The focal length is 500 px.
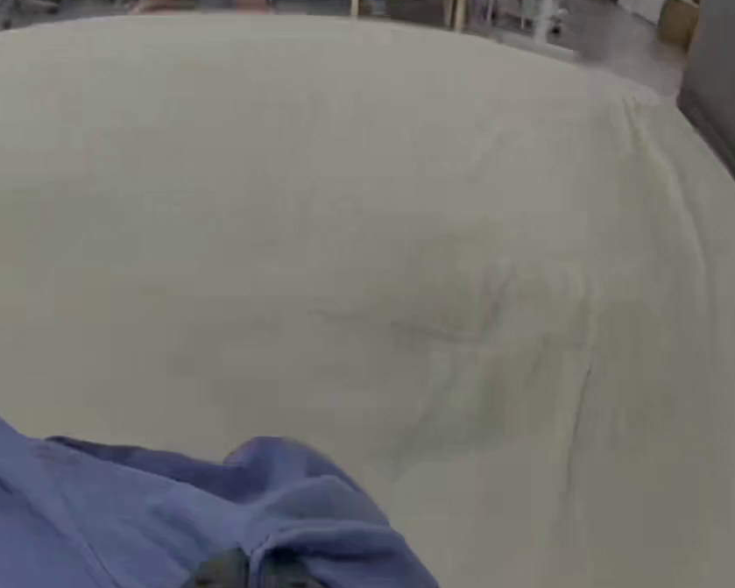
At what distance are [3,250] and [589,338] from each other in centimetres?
50.2

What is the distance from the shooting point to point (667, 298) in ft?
1.414

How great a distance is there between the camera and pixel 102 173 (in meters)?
0.451

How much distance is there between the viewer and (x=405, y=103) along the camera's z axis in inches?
24.31

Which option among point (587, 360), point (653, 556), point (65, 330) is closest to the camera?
point (653, 556)

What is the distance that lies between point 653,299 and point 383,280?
259 mm

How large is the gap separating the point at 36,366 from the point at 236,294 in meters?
0.155

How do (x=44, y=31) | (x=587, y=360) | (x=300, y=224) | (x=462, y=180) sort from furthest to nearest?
(x=44, y=31), (x=462, y=180), (x=300, y=224), (x=587, y=360)

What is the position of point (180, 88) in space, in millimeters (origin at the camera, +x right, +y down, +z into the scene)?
(-236, -282, 603)

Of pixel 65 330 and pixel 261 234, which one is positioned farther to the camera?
pixel 261 234

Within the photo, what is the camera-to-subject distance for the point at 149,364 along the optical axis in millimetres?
304

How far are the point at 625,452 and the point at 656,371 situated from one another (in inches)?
3.52

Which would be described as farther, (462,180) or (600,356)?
(462,180)

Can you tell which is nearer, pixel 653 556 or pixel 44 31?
pixel 653 556

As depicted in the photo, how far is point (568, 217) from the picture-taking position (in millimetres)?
489

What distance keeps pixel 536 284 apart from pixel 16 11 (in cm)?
427.9

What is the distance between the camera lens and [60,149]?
483mm

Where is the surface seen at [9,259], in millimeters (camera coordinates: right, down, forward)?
(-305, -38, 354)

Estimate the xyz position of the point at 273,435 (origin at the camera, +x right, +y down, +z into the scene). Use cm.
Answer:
(-5.4, 8.4, 28.4)

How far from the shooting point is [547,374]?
1.137 feet

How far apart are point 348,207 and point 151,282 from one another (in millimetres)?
186

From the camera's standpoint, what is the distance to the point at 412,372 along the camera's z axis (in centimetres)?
33.1

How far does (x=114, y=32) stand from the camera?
800 mm
